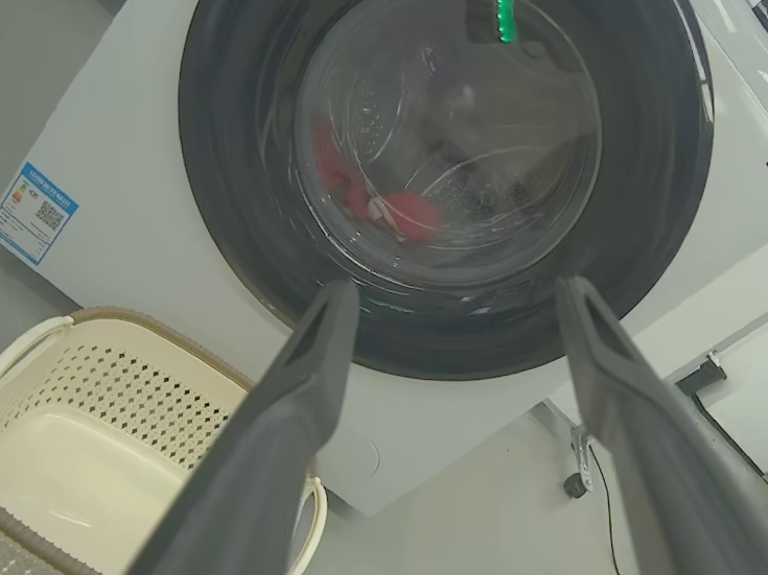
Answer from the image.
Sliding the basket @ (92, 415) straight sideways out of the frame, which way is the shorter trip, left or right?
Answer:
left
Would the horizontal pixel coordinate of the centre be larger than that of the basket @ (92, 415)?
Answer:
yes
